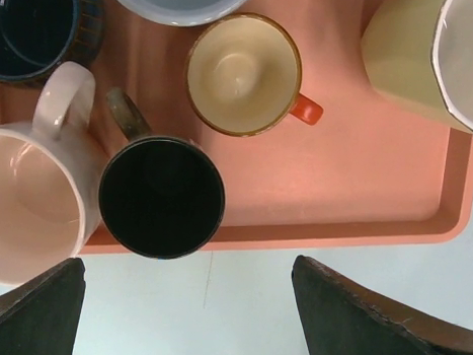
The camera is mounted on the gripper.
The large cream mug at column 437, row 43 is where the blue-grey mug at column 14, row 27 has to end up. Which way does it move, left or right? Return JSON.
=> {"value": "right"}
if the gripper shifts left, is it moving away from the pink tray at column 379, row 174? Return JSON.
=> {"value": true}
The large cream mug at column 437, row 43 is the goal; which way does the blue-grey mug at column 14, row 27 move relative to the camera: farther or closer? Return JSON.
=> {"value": "closer"}
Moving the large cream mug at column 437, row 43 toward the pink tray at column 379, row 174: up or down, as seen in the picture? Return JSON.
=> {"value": "down"}
